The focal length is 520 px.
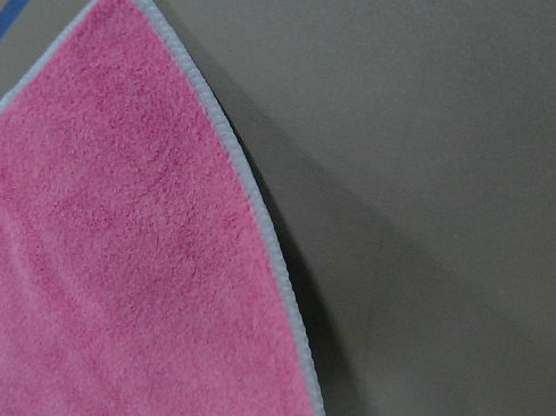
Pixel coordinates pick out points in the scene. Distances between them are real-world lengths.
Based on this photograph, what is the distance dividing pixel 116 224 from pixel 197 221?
0.04 meters

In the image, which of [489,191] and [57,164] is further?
[57,164]

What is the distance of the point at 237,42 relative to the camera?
0.739ft

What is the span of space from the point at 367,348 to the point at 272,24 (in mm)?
138

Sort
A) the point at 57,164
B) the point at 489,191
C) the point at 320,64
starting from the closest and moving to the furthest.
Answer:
the point at 489,191
the point at 320,64
the point at 57,164

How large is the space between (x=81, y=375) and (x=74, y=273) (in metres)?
0.05

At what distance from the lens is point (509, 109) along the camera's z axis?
187 mm

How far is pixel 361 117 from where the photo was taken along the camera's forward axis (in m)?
0.21

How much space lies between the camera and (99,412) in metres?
0.24

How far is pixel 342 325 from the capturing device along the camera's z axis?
8.27 inches

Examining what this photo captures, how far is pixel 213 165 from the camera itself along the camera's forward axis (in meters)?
0.22

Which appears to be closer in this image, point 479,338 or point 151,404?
point 479,338

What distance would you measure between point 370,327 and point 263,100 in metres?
0.10

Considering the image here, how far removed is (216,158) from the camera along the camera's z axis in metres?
0.22

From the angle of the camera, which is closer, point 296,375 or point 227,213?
point 296,375

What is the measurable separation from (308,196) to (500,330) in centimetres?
8.8

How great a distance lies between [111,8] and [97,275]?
4.86 inches

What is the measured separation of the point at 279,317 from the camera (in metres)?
0.20

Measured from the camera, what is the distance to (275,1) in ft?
0.72

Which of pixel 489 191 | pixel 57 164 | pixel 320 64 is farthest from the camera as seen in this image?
pixel 57 164

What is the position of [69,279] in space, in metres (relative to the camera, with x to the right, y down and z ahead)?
(-0.099, 0.034, 0.249)

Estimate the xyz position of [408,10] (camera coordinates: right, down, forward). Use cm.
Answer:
(4.9, -7.4, 19.9)

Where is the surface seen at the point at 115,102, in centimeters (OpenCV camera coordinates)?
(-7.4, -4.8, 24.1)
